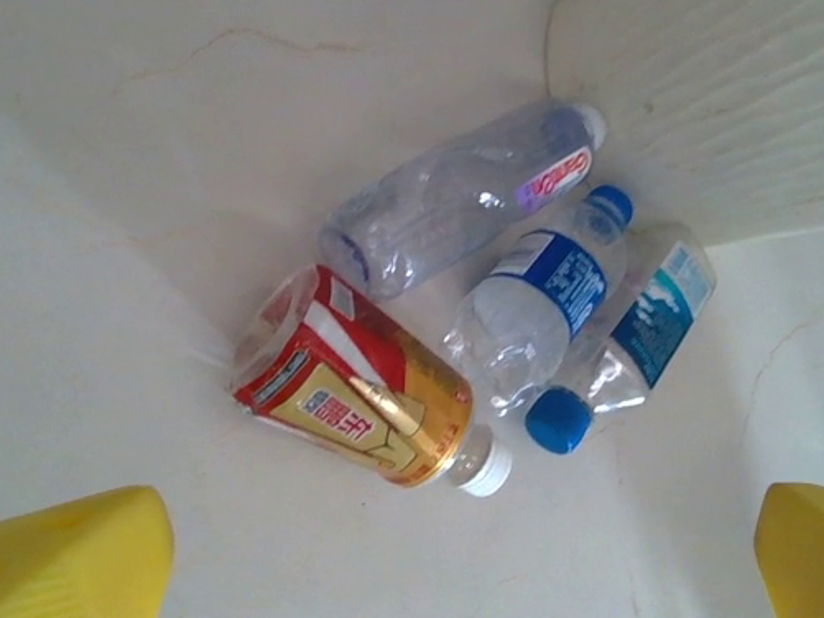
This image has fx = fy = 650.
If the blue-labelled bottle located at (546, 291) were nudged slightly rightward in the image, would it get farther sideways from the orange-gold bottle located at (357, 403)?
Yes
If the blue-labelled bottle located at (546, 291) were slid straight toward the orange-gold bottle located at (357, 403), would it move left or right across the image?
Left
